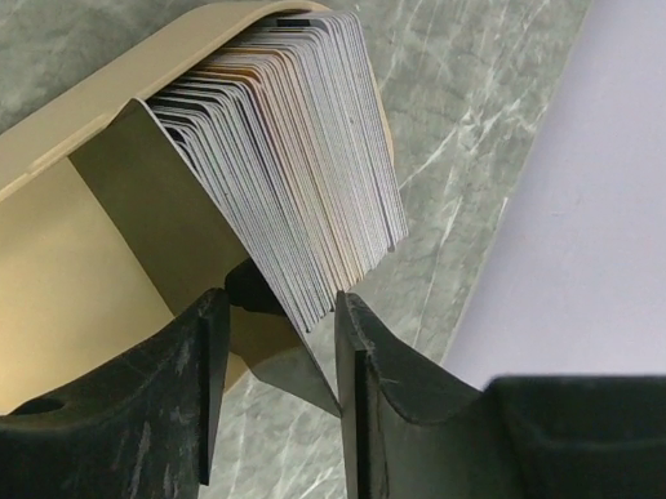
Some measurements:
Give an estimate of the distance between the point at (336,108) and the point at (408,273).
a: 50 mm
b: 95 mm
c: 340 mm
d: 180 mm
d
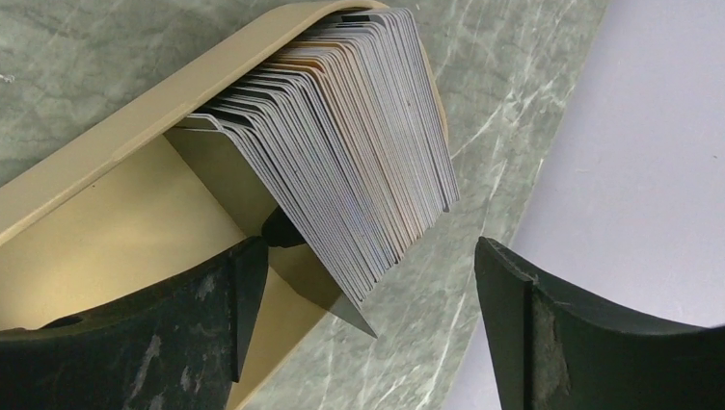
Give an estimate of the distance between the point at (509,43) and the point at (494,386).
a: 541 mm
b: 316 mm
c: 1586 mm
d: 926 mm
b
